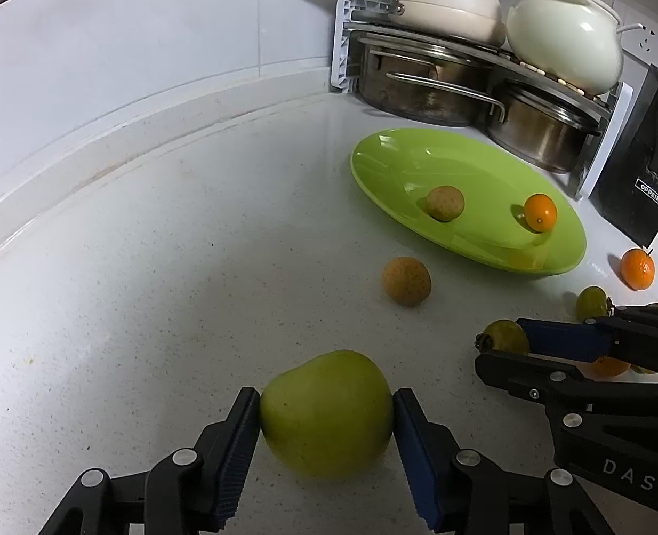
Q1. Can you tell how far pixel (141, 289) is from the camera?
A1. It's about 18.2 cm away.

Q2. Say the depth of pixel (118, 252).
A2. It's roughly 20.5 cm from the lens.

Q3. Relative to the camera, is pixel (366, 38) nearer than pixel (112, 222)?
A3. nope

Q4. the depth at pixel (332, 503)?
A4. Roughly 10.7 cm.

